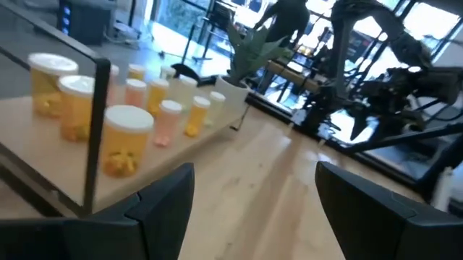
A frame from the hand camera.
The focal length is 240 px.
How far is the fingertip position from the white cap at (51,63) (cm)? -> 28.2 cm
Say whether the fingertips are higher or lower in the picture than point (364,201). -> Higher
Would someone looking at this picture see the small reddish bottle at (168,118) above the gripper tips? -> Yes
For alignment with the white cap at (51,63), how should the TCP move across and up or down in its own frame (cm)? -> 21.7 cm left, then 3.9 cm up
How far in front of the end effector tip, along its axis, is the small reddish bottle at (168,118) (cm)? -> 19.1 cm
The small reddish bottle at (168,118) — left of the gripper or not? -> Yes
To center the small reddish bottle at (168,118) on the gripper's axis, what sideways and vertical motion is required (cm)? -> 9.5 cm left, then 3.0 cm down
